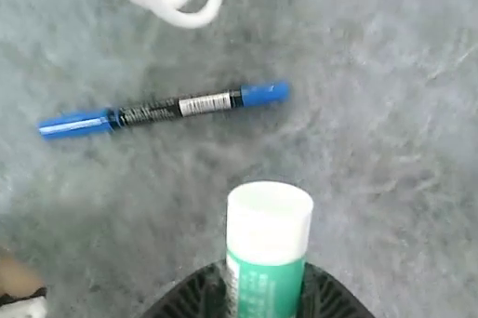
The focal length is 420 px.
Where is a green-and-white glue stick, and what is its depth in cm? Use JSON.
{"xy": [259, 309], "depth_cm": 11.8}
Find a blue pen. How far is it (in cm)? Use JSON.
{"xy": [163, 107], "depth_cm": 24.4}
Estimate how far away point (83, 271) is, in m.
0.261
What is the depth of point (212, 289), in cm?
11.8
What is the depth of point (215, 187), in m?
0.253
